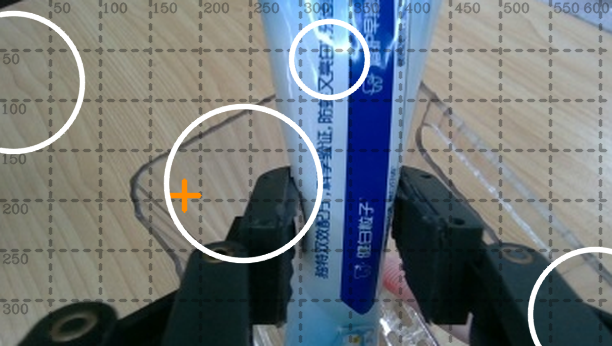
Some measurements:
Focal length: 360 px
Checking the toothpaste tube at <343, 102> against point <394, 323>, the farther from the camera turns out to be point <394, 323>.
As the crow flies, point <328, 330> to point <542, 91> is 25.0 cm.
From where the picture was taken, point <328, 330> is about 8.8 cm away.
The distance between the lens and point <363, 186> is 7.9 cm.
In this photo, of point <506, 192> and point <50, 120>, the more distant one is point <50, 120>.
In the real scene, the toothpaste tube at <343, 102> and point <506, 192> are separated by 17.9 cm, point to point.
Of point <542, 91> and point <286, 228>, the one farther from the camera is point <542, 91>.
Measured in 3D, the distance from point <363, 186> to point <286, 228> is 1.9 cm.
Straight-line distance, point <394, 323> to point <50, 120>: 28.0 cm.
